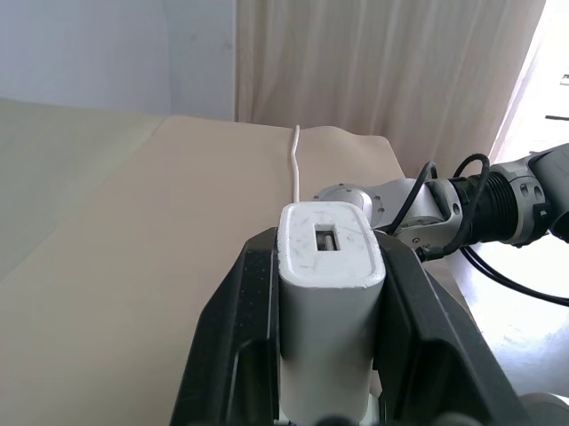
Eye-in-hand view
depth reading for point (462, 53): 122.2 centimetres.
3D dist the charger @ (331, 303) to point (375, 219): 21.4 centimetres.
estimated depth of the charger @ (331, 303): 6.7 centimetres.
